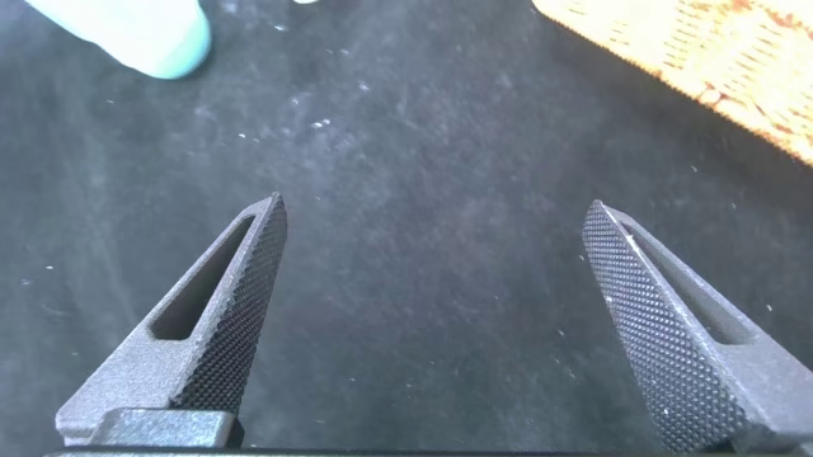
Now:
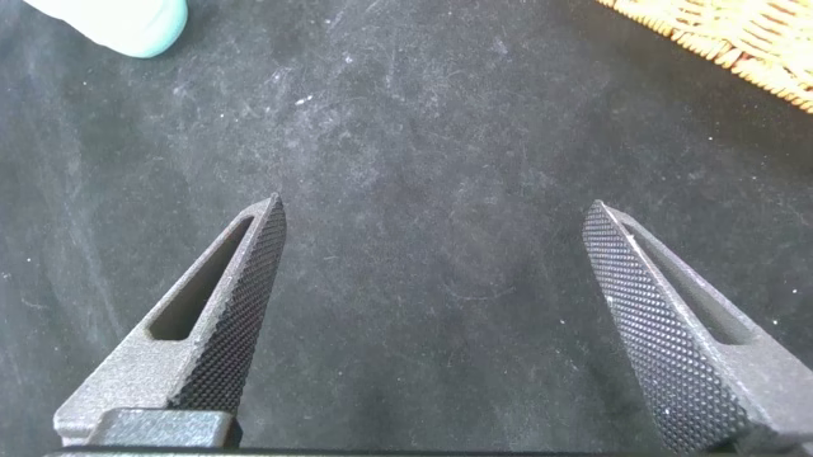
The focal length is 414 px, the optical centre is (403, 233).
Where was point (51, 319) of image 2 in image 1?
[70, 325]
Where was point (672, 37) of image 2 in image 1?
[661, 78]
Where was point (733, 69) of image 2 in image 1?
[715, 109]
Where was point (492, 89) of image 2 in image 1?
[497, 119]
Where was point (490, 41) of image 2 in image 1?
[496, 75]
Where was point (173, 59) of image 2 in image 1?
[196, 81]
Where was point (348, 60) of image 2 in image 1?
[364, 88]
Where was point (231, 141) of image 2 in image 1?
[251, 160]
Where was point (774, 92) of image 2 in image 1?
[751, 130]
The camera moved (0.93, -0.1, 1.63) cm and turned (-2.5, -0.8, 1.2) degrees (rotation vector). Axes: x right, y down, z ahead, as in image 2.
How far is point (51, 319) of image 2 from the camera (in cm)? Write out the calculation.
In image 1: (70, 325)
Lens distortion: small
With the camera's turn undone = (70, 325) rotated by (2.5, 0.8, -1.2) degrees = (84, 312)
Disparity in x = 84 - 51 = 33 px
Pixels from centre = 84 - 403 = -319 px
Depth = (focal length · move right - pixels from centre · move ahead) / disparity = (414 · 0.93 - (-319) · 1.63) / 33 = (385.02 - (-519.97)) / 33 = 904.99 / 33 = 27.4 cm
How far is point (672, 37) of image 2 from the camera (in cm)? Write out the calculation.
In image 1: (661, 78)
Lens distortion: small
With the camera's turn undone = (661, 78) rotated by (2.5, 0.8, -1.2) degrees = (670, 50)
Disparity in y = 50 - 37 = 13 px
Pixels from centre = 50 - 233 = -183 px
Depth = (focal length · move down - pixels from centre · move ahead) / disparity = (414 · (-0.1) - (-183) · 1.63) / 13 = (-41.4 - (-298.29)) / 13 = 256.89 / 13 = 19.8 cm
